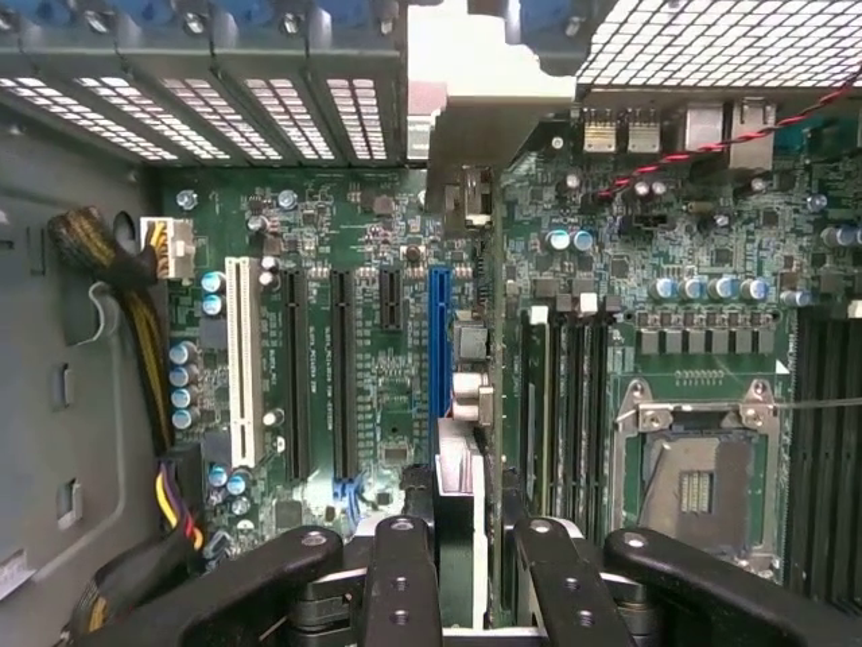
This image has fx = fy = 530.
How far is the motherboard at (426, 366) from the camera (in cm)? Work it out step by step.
Physical span ~ 27.1 cm
Endpoints: (171, 377), (794, 351)
Span in the image = sqrt((794 - 171)**2 + (377 - 351)**2) = 624 px
Depth = focal length * physical span / span in the image = 530 * 27.1 / 624 = 23.0 cm
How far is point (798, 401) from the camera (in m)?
0.234
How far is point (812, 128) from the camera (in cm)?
22.0
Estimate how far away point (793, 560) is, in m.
0.240
